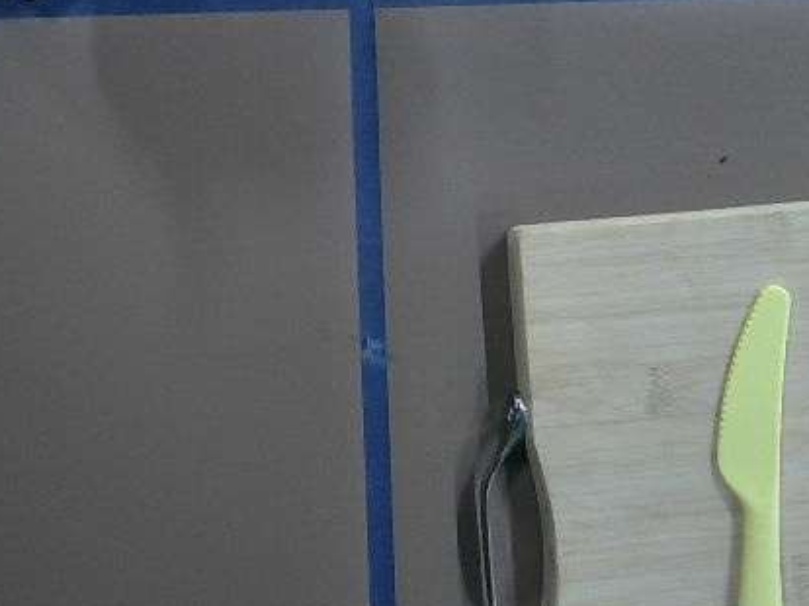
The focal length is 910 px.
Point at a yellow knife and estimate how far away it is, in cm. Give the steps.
Location: (749, 429)
Edges: (721, 473), (778, 474)
Size in pixels = sqrt((778 - 721)^2 + (474 - 473)^2) = 57 px
Real size: about 2.1 cm
Distance = focal length * real size / size in pixels = 910 * 2.1 / 57 = 33.5 cm
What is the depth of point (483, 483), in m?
0.34
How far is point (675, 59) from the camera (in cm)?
34.8
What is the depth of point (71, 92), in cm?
33.8
